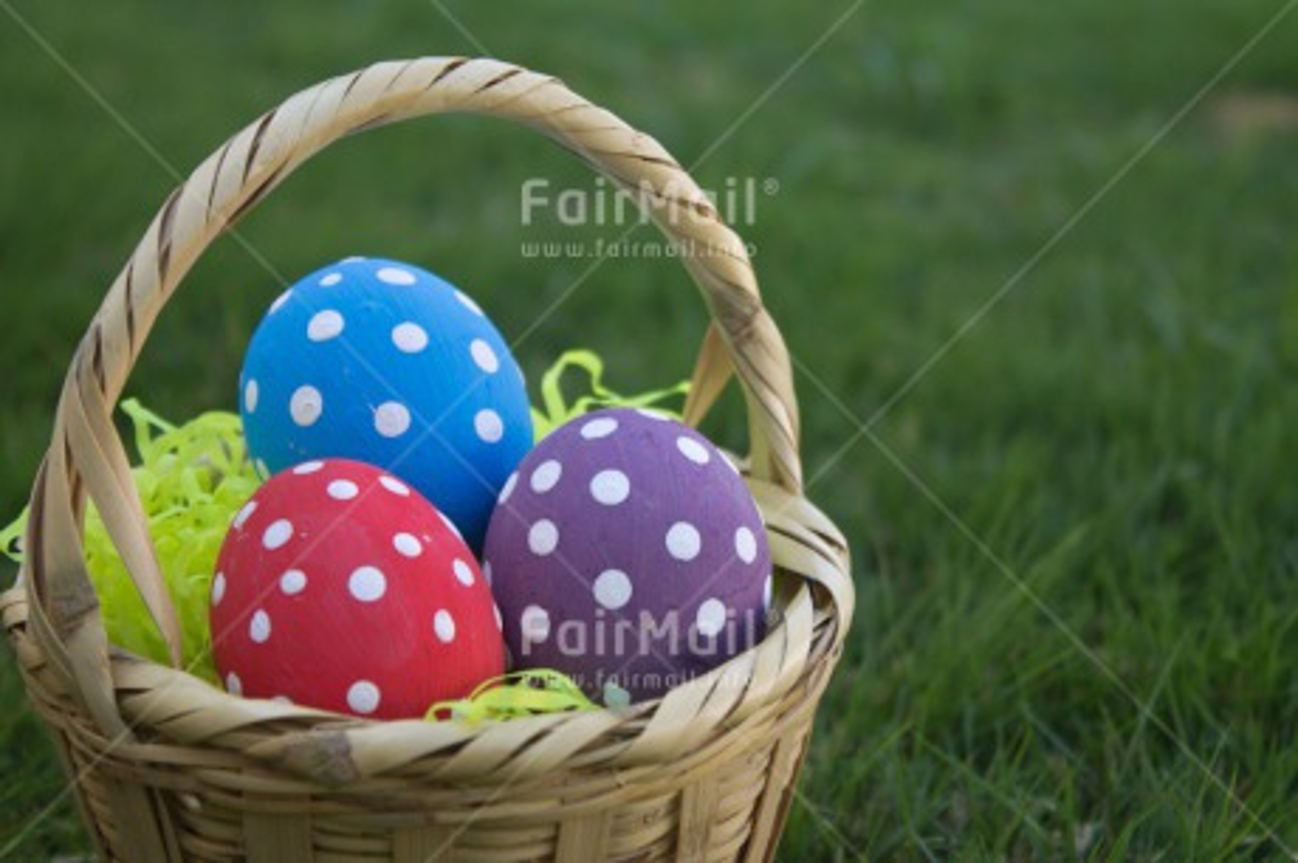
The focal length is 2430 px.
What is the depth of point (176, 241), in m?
0.36
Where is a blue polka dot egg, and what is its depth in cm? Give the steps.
Pixel: (387, 384)
Edges: (258, 328), (529, 447)
Apparent size = √((529 - 258)² + (447 - 328)²) = 296 px
Actual size ≈ 5.1 cm
Distance = focal length · actual size / apparent size = 2430 · 5.1 / 296 = 41.9 cm
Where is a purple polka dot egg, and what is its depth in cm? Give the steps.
Pixel: (627, 557)
Edges: (551, 432), (701, 672)
Apparent size = √((701 - 551)² + (672 - 432)²) = 283 px
Actual size ≈ 4.5 cm
Distance = focal length · actual size / apparent size = 2430 · 4.5 / 283 = 38.6 cm
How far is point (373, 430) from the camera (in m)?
0.41
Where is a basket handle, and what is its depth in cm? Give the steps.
Pixel: (235, 198)
Edges: (38, 480), (681, 170)
Apparent size = √((681 - 38)² + (480 - 170)²) = 714 px
Actual size ≈ 10.7 cm
Distance = focal length · actual size / apparent size = 2430 · 10.7 / 714 = 36.4 cm
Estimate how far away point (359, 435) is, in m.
0.41
